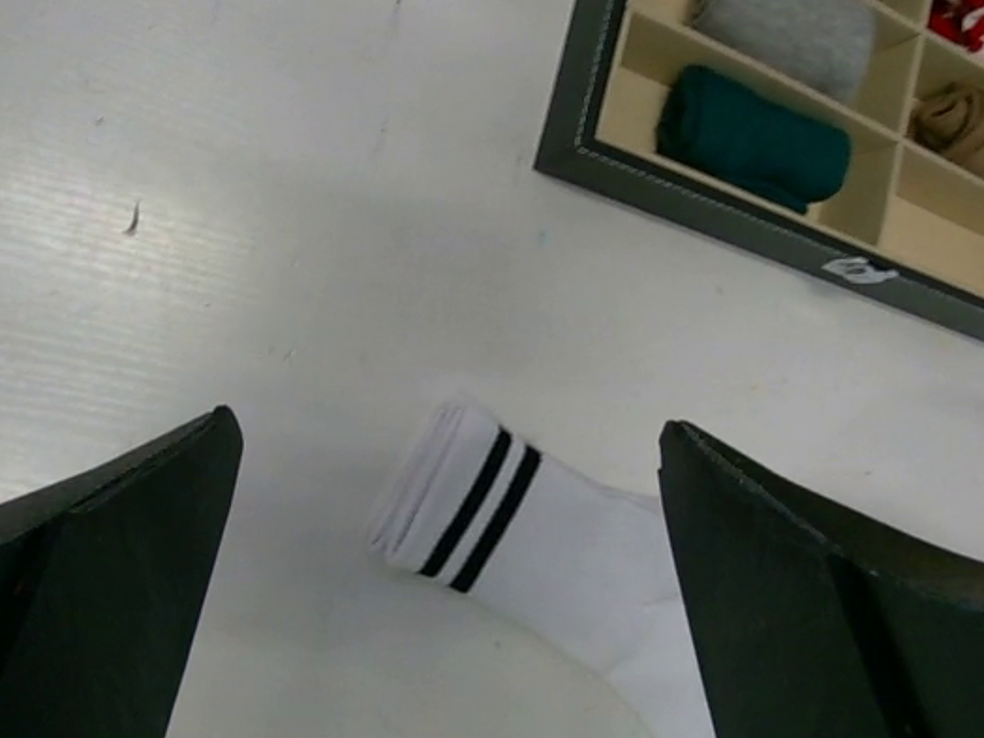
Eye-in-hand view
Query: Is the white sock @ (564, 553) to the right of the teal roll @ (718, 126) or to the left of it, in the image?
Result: left
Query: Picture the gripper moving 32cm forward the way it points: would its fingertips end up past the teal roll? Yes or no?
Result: Yes
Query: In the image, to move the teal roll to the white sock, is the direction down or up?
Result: down
